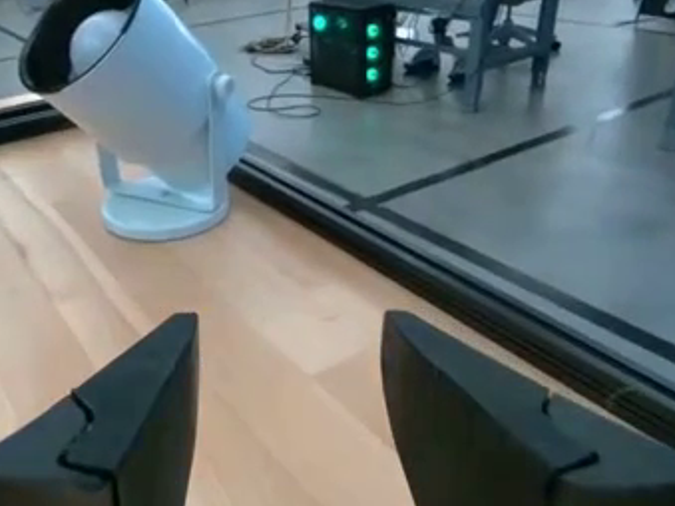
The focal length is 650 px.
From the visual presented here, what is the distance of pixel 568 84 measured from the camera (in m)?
3.875

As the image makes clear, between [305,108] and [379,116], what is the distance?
0.409 meters

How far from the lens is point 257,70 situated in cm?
421.9

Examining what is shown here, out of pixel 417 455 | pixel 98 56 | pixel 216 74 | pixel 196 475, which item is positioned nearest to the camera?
pixel 417 455

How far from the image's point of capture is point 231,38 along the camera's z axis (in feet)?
15.832

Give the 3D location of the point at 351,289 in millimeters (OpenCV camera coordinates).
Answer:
(7, 23, 422)

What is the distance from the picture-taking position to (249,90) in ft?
12.572

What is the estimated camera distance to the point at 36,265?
0.437 meters

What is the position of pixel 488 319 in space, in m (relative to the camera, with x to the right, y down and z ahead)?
(0.084, 0.037, 0.385)

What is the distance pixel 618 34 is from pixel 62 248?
525.5 centimetres

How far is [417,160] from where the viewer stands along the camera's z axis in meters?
2.880

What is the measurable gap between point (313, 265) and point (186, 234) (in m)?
0.104

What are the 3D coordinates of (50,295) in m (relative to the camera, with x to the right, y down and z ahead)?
(-0.190, 0.029, 0.404)

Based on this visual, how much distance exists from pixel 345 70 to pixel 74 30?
3.378m

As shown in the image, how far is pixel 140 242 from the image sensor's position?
0.469 meters

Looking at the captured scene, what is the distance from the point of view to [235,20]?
5206 millimetres

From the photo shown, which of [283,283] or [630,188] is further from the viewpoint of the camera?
[630,188]

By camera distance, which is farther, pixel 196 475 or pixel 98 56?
pixel 98 56

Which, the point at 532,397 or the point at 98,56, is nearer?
the point at 532,397

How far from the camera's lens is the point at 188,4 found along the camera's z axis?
18.199ft

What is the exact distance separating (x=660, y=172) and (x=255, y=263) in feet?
8.880

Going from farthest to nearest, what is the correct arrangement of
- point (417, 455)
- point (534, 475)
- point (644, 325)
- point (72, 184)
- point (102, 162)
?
point (644, 325)
point (72, 184)
point (102, 162)
point (417, 455)
point (534, 475)

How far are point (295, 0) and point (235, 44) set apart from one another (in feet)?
3.076
